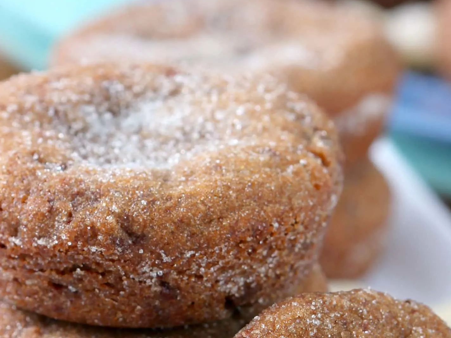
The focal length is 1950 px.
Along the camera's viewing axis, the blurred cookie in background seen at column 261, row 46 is 393 millimetres out.
